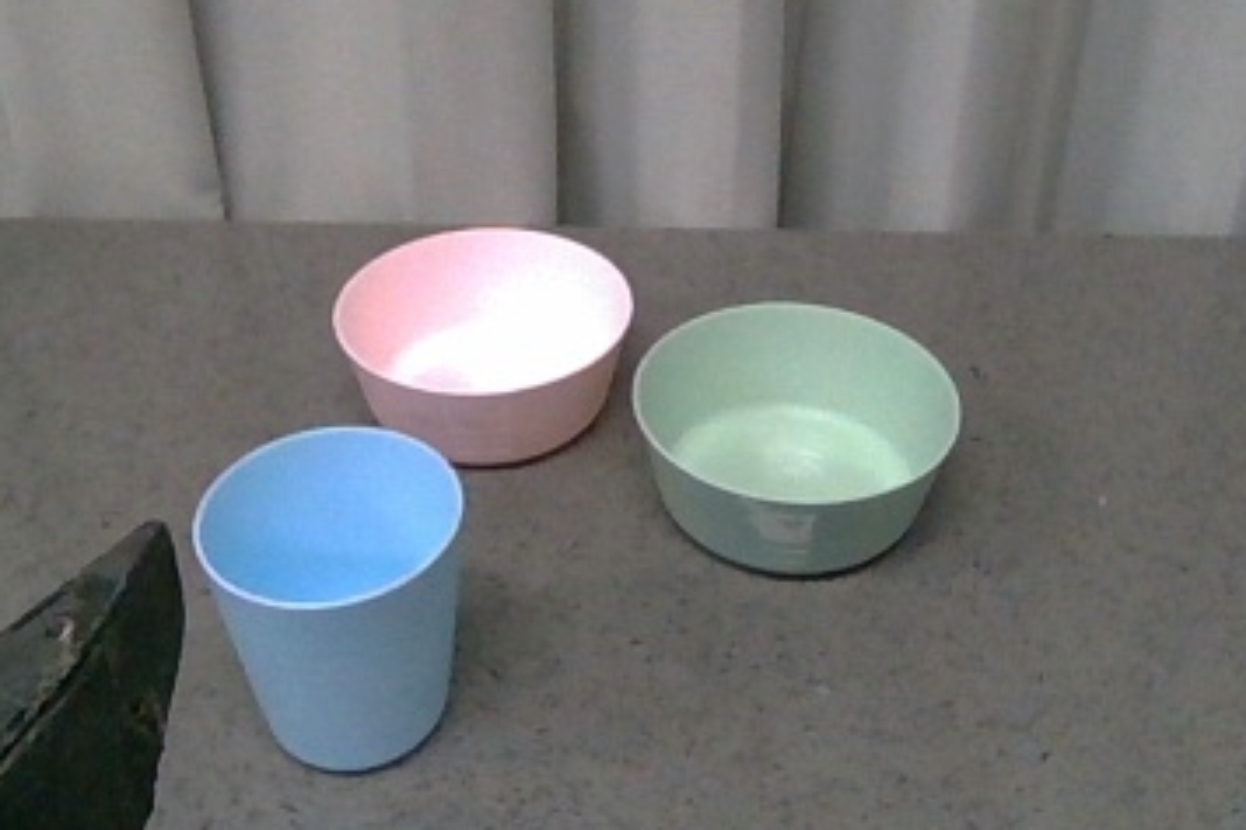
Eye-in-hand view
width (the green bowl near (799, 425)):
4 inches
